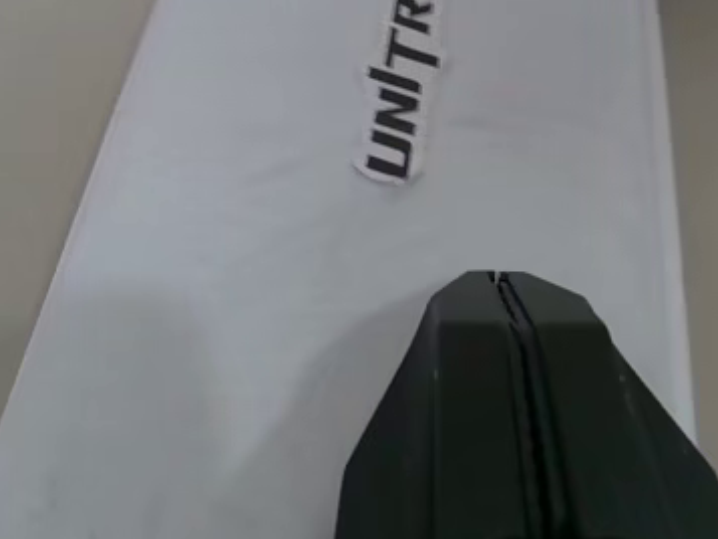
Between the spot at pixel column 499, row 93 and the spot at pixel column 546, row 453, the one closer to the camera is the spot at pixel column 546, row 453.
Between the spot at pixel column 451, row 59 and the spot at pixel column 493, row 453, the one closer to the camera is the spot at pixel column 493, row 453.
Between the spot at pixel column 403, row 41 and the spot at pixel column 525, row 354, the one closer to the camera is the spot at pixel column 525, row 354.
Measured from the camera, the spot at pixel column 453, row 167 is 10.8 cm away.
